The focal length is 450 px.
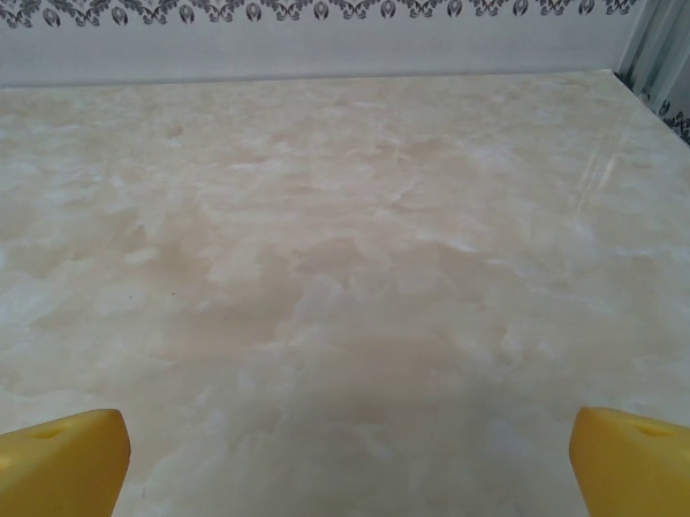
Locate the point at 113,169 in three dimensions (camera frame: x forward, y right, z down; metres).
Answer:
(0.307, -0.157, -0.060)

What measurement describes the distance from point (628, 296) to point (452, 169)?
0.430 feet

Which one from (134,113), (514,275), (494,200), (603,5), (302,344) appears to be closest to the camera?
(302,344)

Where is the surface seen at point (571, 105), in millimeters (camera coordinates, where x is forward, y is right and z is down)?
(361, 183, -123)

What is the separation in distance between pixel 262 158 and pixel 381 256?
123 millimetres

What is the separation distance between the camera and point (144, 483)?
0.545ft

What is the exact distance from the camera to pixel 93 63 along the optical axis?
1.396ft

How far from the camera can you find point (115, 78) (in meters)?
0.429

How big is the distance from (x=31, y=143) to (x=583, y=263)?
0.381 m

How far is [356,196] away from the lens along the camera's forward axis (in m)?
0.284

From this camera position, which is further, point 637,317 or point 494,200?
point 494,200

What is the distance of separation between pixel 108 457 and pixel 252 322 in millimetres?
130

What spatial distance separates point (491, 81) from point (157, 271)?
1.039 feet

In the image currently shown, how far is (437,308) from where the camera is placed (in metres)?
0.221

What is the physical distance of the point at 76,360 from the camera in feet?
0.666

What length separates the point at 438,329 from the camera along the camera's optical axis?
0.696 ft

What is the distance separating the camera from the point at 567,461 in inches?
6.66

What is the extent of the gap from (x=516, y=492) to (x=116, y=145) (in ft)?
1.074

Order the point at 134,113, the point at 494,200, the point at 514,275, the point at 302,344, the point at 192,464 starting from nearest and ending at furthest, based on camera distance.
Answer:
the point at 192,464 → the point at 302,344 → the point at 514,275 → the point at 494,200 → the point at 134,113

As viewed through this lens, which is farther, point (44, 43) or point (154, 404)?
point (44, 43)

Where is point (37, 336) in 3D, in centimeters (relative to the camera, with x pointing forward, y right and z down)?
(21.2, -14.5, 3.7)

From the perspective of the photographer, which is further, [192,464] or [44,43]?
[44,43]

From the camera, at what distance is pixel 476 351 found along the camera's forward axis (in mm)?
204
